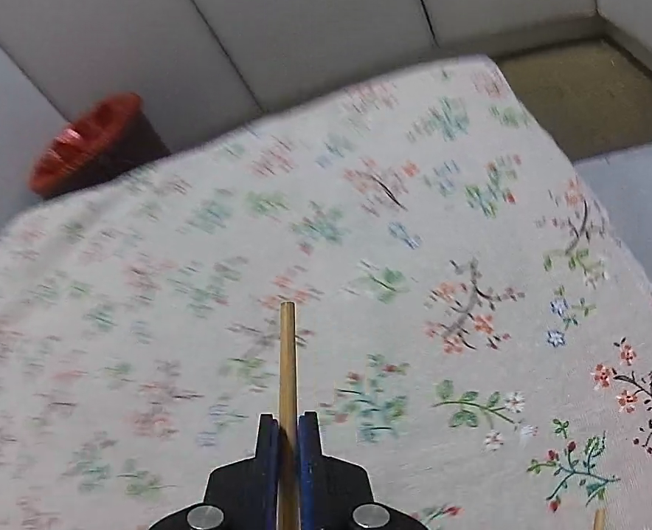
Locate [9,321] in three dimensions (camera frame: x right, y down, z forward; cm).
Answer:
(-33.4, 5.1, 39.5)

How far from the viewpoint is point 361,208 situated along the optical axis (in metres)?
0.309

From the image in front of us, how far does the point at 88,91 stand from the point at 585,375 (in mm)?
1010

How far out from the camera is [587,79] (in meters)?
0.768

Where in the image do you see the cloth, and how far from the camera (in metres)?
(438, 314), 0.242 metres

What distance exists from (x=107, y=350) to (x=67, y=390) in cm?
5.1

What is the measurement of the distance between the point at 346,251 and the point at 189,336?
122 mm

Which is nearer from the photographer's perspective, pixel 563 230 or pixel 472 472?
pixel 472 472

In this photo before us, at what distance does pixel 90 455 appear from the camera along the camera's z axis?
0.890 ft

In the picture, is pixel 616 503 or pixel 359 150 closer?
pixel 616 503

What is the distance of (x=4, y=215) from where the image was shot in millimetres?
658

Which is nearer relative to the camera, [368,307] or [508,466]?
[508,466]

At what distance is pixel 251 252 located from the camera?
32.5 centimetres

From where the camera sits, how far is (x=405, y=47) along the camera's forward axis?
860 millimetres

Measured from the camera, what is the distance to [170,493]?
0.234m

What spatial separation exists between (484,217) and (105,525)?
31.2 centimetres

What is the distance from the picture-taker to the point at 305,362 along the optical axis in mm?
256

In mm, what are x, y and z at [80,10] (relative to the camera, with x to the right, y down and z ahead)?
(-465, -521, 700)
